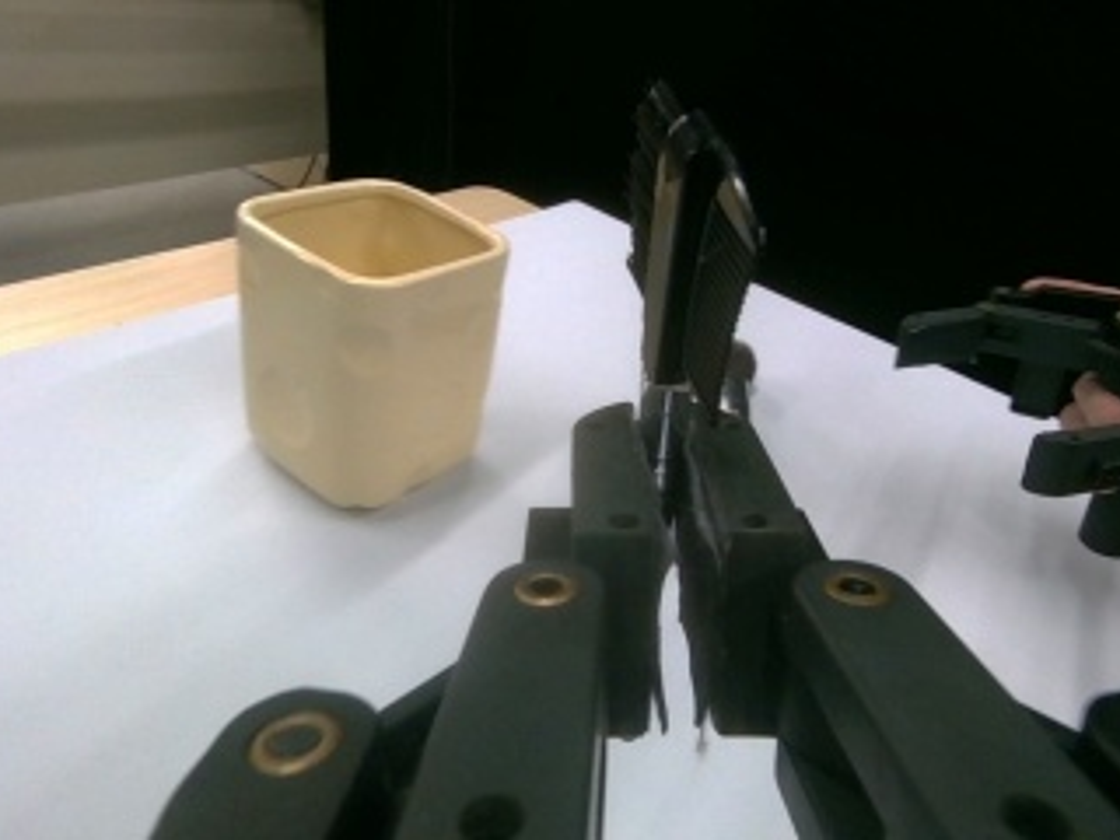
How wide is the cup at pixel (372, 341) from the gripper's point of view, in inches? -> 3.8 in
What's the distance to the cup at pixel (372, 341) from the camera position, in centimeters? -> 26.0 cm
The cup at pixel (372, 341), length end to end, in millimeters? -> 137 mm
